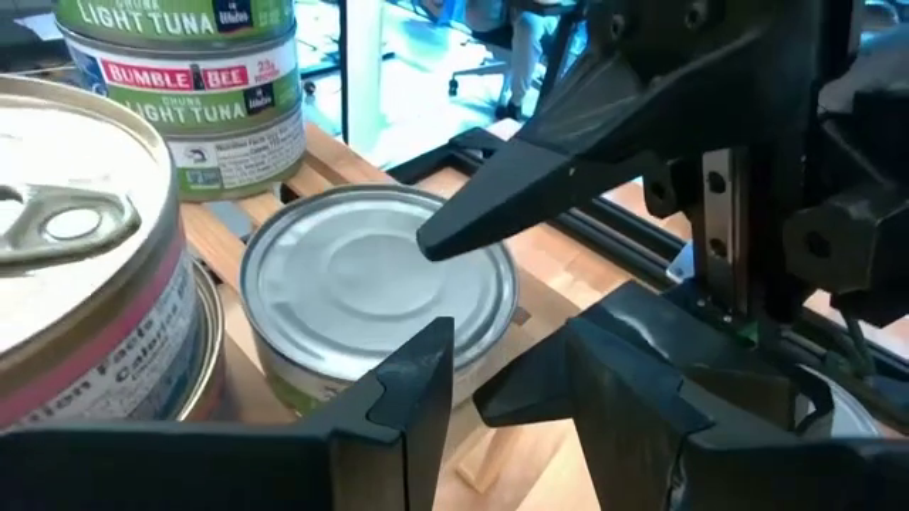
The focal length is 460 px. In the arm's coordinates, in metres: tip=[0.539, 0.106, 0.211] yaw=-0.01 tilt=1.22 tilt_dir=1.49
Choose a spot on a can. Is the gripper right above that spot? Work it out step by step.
Can: at (139, 23)
Spot straight below the gripper: (479, 401)
Error right in the picture ≈ -0.136 m
Error up in the picture ≈ 0.118 m
Picture right, in the arm's axes = (cos(yaw), sin(yaw)) = (cos(-0.01), sin(-0.01)) = (1.000, -0.010)
Picture up, in the arm's axes = (-sin(yaw), cos(yaw)) = (0.010, 1.000)
Move = error right × picture right + error up × picture up = -0.136 × (1.000, -0.010) + 0.118 × (0.010, 1.000) = (-0.135, 0.119) m
Target = tip + move = (0.539, 0.106) + (-0.135, 0.119) = (0.404, 0.225) m
Distance to move = √((-0.135)² + 0.119²) = 0.180 m
Lined up (within 0.02 m)? 0.180 ≥ 0.02, so no
